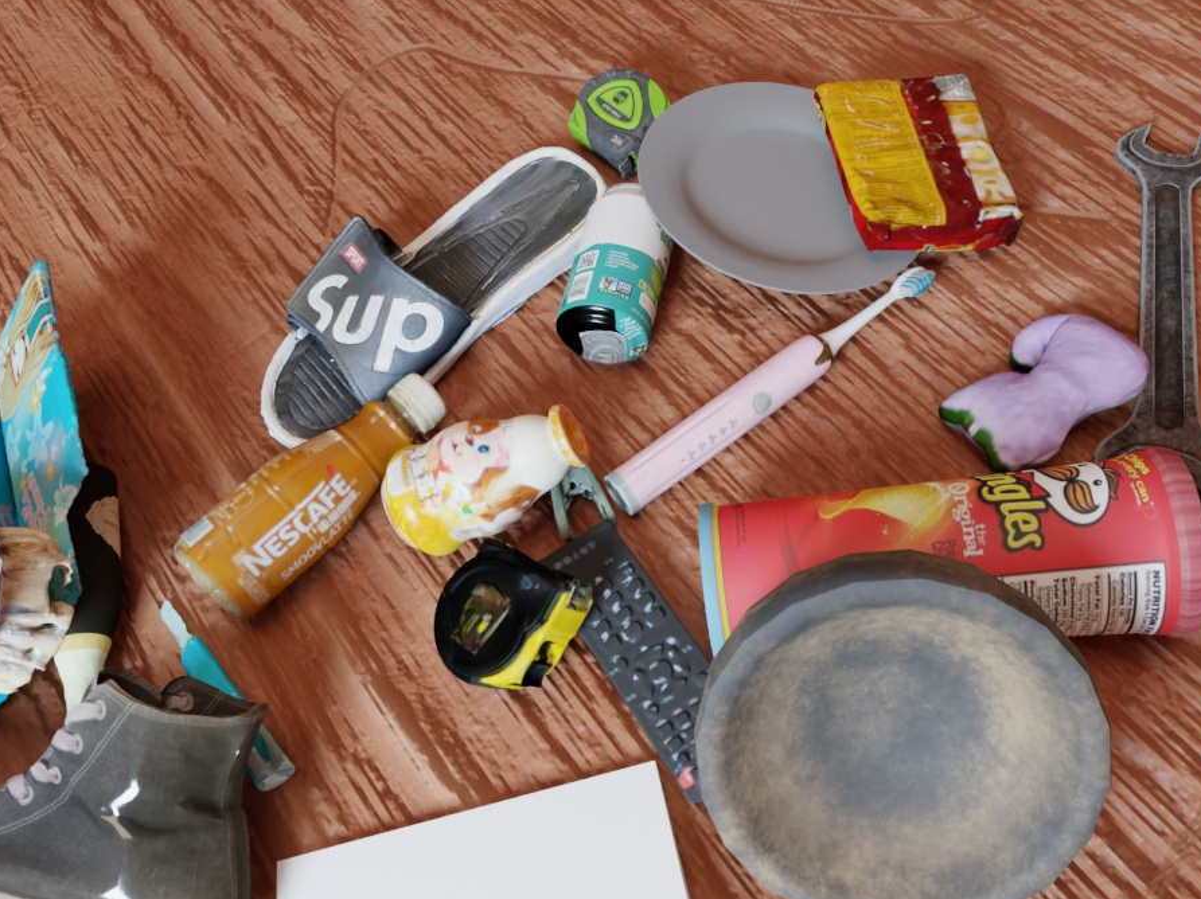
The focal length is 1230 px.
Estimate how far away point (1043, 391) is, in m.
0.62
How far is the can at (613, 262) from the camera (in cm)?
72.5
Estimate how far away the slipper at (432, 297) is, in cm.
75.2
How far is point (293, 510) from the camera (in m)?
0.66
